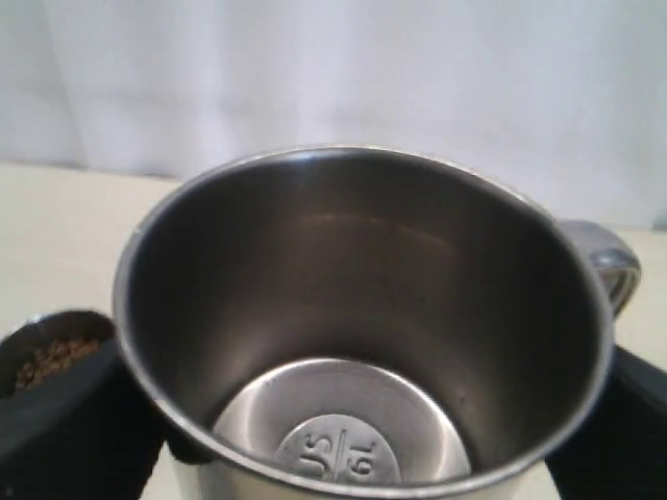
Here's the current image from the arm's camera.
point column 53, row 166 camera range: 69cm
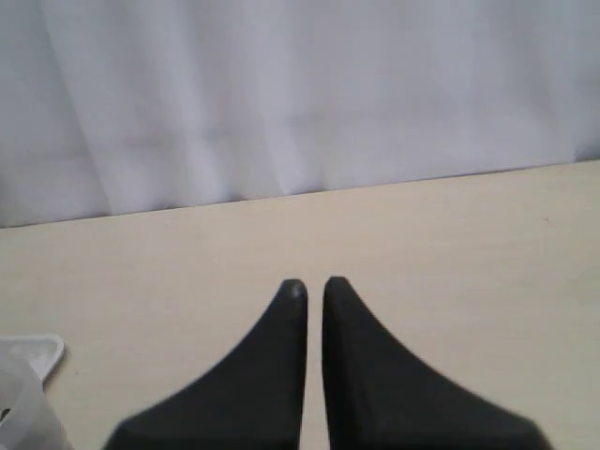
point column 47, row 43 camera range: 59cm
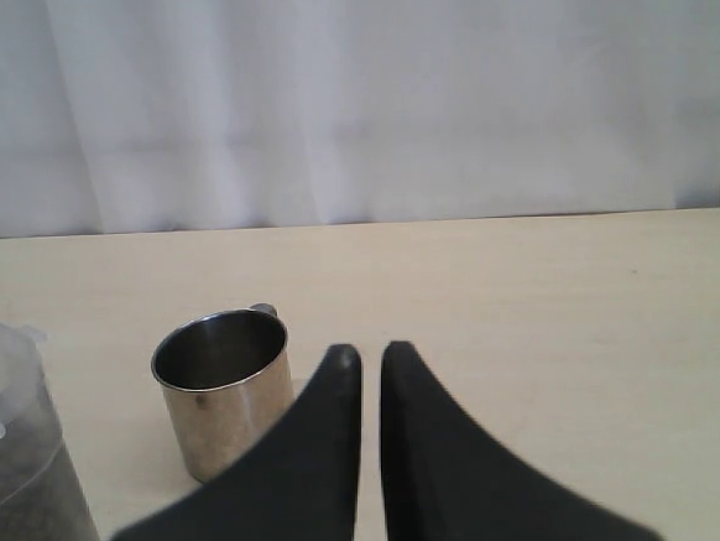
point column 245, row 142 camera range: 68cm
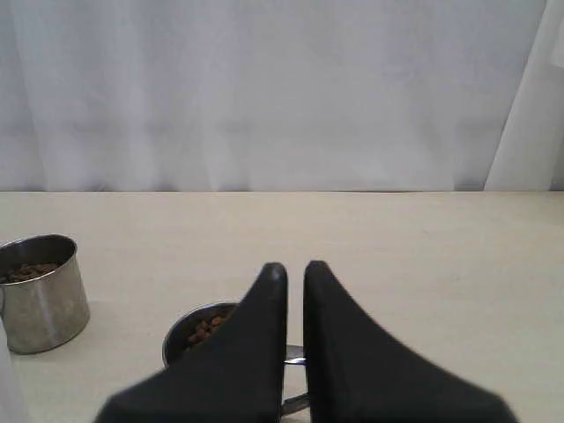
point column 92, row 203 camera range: 70cm
